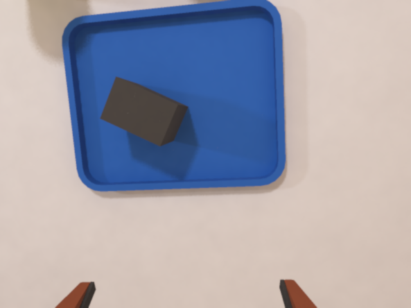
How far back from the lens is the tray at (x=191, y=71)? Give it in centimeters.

33.9 cm.

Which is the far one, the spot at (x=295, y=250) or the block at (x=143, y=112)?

The spot at (x=295, y=250).

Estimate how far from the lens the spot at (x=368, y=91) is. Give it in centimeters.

32.5 cm.

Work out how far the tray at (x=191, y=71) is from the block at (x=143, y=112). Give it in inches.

3.5 in.

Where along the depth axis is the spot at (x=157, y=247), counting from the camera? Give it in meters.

0.375 m.

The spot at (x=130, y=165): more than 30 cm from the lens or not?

Yes.

